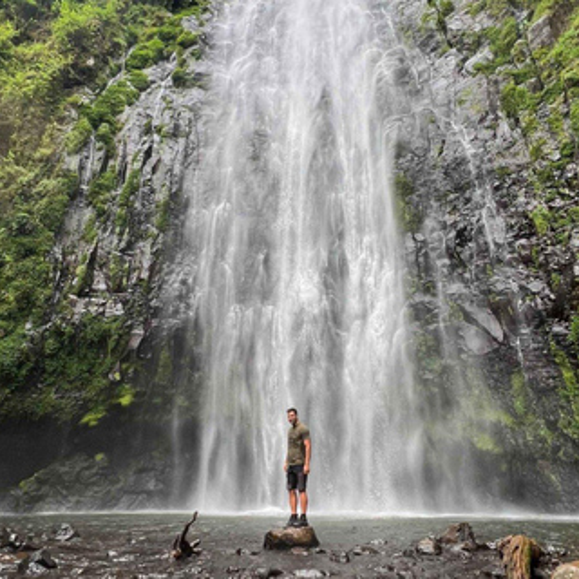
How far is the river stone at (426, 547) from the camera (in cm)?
552.7
